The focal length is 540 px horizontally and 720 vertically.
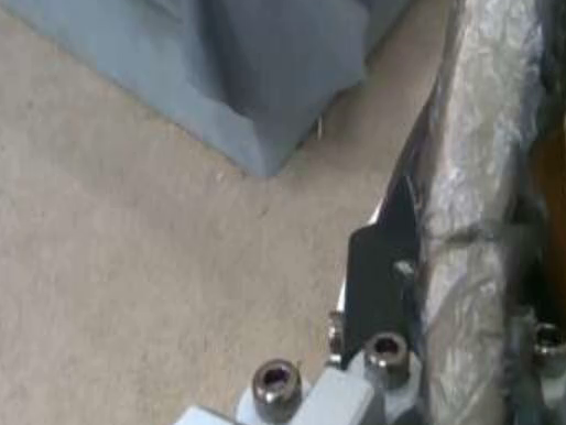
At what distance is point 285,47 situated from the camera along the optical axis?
46.1 cm

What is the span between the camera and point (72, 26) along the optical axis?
0.75 m

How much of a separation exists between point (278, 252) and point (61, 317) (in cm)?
23.1

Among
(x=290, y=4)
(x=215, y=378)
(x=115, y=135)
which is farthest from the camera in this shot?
(x=115, y=135)

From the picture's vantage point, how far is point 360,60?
0.47m

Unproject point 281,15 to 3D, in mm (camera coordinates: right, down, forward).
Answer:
(1, -119, 443)

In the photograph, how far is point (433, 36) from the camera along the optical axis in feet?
2.24

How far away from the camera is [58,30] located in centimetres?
79.3

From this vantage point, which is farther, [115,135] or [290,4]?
[115,135]

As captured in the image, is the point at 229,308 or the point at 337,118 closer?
the point at 229,308

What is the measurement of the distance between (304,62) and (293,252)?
161 millimetres

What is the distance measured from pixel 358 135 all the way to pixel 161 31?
0.750 feet

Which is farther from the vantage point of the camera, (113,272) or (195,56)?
(113,272)

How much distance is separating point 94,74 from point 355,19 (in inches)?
17.72

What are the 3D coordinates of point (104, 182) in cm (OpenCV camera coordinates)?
(-20.9, -2.7, 68.0)

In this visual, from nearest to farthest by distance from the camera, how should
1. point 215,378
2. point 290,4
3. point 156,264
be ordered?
1. point 290,4
2. point 215,378
3. point 156,264

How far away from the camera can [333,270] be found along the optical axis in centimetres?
54.6

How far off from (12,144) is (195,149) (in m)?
0.26

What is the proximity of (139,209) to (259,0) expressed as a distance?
28.2 centimetres

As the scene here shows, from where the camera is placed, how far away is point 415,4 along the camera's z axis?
72.0 centimetres

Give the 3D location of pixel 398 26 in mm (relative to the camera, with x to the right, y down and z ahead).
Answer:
(155, -185, 706)

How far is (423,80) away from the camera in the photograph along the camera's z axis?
0.65 metres

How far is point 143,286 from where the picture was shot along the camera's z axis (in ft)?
1.93
